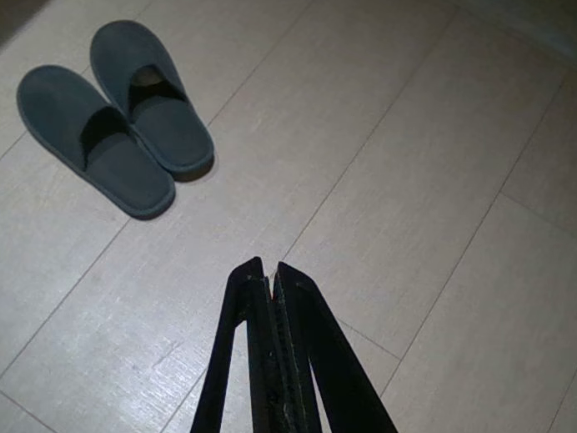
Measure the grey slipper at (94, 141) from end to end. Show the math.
Physical size ≈ 27.7 cm
Endpoints: (25, 75), (164, 209)
Size in pixels = √((164 − 25)² + (209 − 75)²) = 193 px
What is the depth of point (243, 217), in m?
0.736
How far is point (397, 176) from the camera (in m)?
0.770
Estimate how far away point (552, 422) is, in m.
0.680
